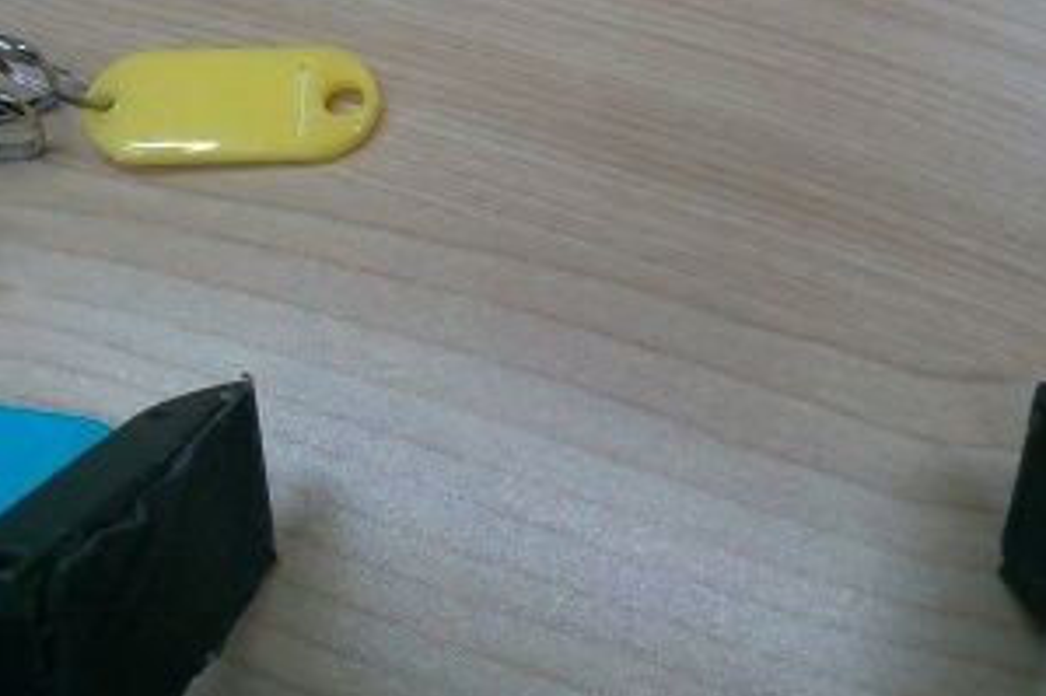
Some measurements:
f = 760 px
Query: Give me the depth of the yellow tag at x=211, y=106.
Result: 12 centimeters
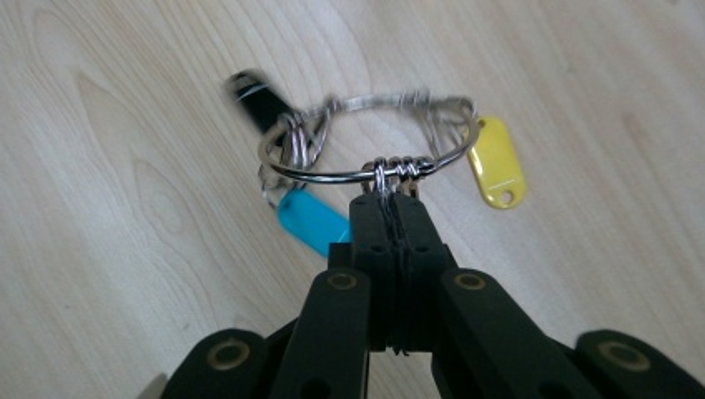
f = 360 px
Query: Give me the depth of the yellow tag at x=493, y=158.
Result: 18 centimeters
